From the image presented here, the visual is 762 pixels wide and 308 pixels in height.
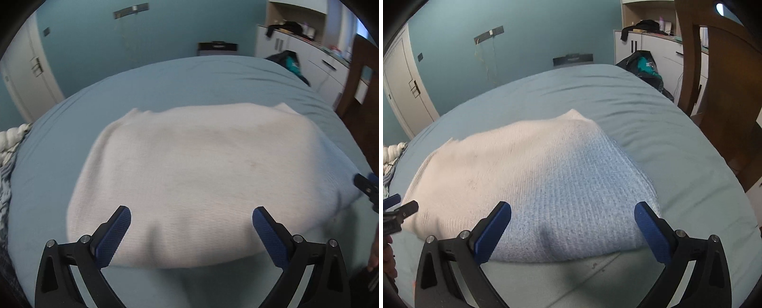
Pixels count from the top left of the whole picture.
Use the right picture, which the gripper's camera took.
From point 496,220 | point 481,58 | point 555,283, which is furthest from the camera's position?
point 481,58

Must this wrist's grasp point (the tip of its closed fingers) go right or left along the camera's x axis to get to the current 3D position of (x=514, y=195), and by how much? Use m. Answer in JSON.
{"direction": "left", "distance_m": 0.081}

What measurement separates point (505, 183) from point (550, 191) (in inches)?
3.00

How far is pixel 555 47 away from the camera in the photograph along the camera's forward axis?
1286mm

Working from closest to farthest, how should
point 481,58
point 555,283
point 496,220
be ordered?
point 496,220
point 555,283
point 481,58

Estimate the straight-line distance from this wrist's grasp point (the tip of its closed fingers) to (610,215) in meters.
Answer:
0.057

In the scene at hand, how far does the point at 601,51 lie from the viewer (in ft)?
4.565

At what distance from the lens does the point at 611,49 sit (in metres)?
1.378

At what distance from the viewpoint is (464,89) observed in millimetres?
1321

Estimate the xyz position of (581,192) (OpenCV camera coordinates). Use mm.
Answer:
(12, 37, 183)

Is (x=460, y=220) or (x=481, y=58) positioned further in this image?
(x=481, y=58)

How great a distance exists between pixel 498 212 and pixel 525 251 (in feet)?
0.296

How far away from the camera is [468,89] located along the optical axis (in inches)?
52.76

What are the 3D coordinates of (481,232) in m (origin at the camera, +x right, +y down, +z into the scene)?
(-0.055, 0.041, 0.068)

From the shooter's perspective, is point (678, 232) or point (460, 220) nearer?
point (678, 232)

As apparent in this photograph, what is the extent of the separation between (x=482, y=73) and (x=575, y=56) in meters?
1.159

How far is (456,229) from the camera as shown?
0.490 ft

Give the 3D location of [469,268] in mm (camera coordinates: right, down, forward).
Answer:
(-45, 46, 39)

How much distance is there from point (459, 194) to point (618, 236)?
26.4 centimetres

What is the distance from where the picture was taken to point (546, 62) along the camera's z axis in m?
1.402

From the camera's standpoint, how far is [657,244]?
69 millimetres

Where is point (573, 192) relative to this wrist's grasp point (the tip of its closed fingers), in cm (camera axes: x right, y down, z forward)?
(0.2, 0.0, 5.5)

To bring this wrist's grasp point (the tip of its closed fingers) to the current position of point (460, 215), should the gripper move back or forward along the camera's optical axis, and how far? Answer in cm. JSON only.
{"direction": "forward", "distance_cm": 4.0}

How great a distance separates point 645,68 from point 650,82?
0.223 m

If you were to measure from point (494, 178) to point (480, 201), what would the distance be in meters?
0.046

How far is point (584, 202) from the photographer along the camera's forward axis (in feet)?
0.569

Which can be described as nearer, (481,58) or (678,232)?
(678,232)
